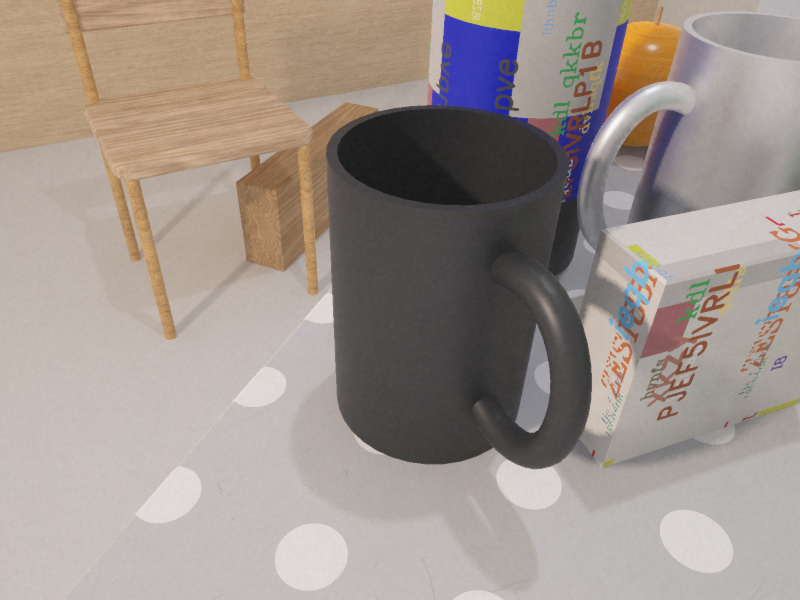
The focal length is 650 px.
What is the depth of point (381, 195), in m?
0.159
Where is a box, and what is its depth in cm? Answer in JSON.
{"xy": [692, 324], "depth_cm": 18.2}
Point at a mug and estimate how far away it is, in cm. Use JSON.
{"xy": [446, 283], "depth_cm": 16.7}
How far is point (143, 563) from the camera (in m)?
0.182
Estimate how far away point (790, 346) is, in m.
0.210
